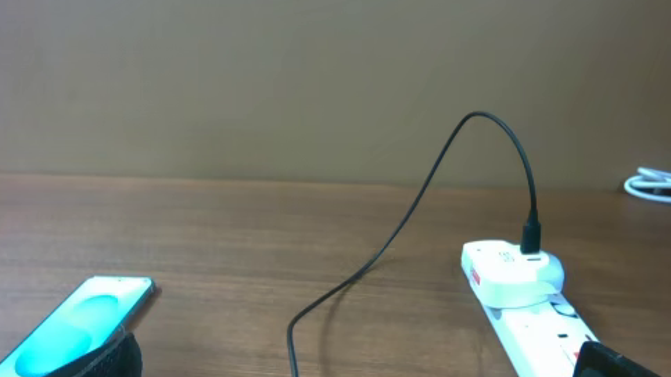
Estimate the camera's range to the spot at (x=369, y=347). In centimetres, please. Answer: approx. 35.3 centimetres
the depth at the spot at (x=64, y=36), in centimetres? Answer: approx. 62.0 centimetres
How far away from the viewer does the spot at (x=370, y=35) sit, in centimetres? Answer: approx. 56.8 centimetres
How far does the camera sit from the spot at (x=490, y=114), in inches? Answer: approx. 22.2 inches
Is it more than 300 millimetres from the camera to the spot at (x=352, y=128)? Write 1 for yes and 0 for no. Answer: 1
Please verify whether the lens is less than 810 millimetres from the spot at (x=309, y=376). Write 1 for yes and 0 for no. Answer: 1
